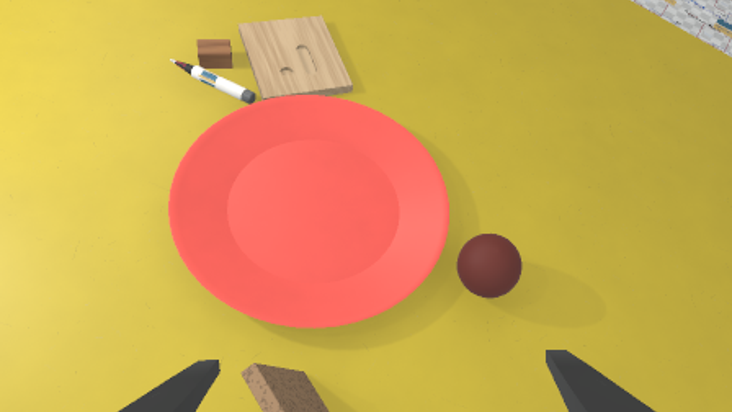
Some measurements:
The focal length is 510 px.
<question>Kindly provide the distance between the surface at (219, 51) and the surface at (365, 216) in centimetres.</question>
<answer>Approx. 24 centimeters</answer>
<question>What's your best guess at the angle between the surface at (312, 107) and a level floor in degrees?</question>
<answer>Approx. 22°</answer>
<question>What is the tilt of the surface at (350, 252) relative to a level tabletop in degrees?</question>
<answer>Approx. 0°</answer>
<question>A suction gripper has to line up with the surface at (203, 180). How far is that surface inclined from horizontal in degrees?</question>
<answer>Approx. 21°</answer>
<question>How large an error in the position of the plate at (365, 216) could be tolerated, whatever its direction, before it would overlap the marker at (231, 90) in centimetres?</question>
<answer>Approx. 2 centimeters</answer>
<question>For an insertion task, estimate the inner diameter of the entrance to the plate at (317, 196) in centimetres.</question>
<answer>Approx. 24 centimeters</answer>
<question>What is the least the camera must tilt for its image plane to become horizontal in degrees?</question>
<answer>Approx. 33°</answer>
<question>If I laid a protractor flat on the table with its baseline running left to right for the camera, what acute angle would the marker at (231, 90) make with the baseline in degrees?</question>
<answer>Approx. 26°</answer>
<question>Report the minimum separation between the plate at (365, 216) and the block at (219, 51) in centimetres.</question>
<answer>Approx. 7 centimeters</answer>
